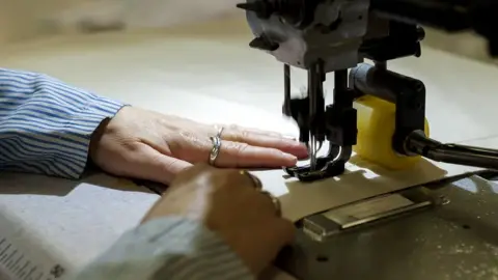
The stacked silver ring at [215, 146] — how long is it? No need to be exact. 1 inch
